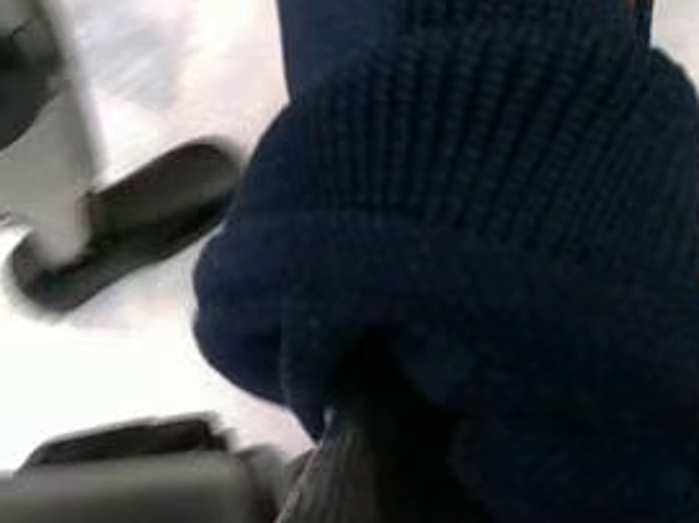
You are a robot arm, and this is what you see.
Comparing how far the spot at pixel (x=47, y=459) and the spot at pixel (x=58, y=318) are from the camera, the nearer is the spot at pixel (x=47, y=459).
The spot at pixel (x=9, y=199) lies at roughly 57.1 cm from the camera.
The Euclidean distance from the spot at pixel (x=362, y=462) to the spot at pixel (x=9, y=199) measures 54.2 cm.
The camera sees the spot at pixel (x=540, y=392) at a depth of 6.2 cm.
